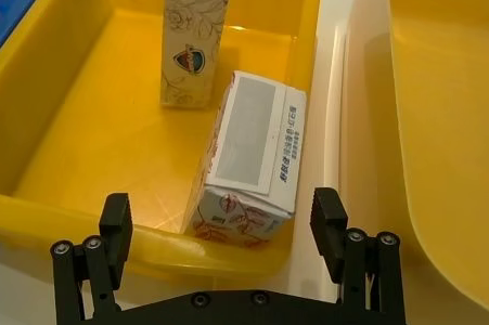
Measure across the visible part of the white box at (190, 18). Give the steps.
Actual size ~ 3.3 cm
Opposite edges: (164, 17), (223, 20)
Size in pixels = sqrt((223 - 164)**2 + (20 - 17)**2) = 59 px
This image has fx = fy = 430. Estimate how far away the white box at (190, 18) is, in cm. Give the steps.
Depth = focal length * actual size / size in pixels = 430 * 3.3 / 59 = 24.1 cm
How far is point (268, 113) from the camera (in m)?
0.166
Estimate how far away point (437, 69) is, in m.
0.324
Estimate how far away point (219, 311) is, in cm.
11.6
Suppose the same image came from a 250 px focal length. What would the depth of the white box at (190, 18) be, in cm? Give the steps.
Depth = focal length * actual size / size in pixels = 250 * 3.3 / 59 = 14.0 cm
